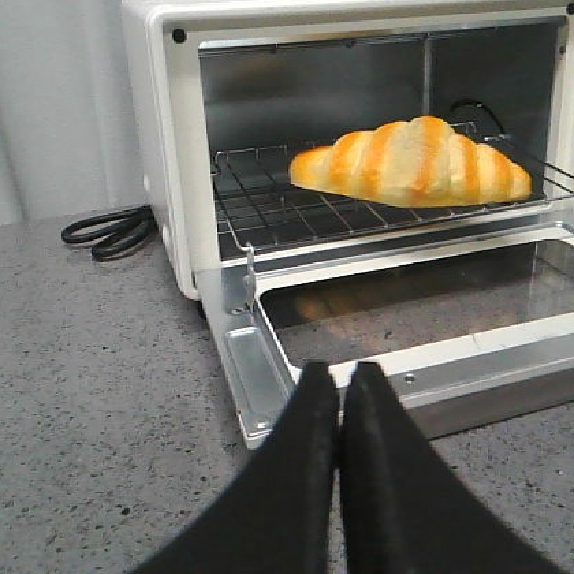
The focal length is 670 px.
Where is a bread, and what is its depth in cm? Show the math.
Position in the image: (402, 164)
Opposite edges: (293, 161), (513, 161)
Size in pixels = 513 − 293 = 220 px
Physical size ≈ 14.3 cm
Depth = focal length × physical size / size in pixels = 670 × 14.3 / 220 = 43.5 cm
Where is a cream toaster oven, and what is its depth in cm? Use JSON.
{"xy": [496, 310], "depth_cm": 44.4}
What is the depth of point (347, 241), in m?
0.460
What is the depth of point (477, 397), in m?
0.331
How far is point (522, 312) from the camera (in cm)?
44.1
